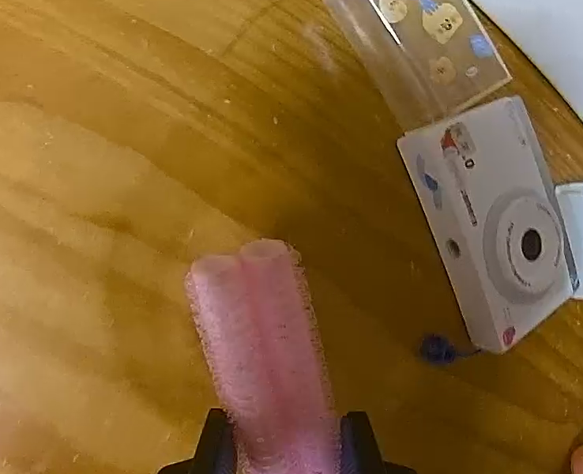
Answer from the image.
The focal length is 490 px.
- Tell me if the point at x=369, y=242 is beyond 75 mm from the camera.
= Yes
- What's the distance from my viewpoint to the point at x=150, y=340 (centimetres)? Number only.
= 14.5
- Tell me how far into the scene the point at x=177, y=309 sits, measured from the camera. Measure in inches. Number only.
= 5.8
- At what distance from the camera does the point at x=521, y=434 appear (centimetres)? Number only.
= 20.0
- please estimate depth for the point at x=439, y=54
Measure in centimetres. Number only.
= 15.2
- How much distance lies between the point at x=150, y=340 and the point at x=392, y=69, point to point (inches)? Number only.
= 4.8
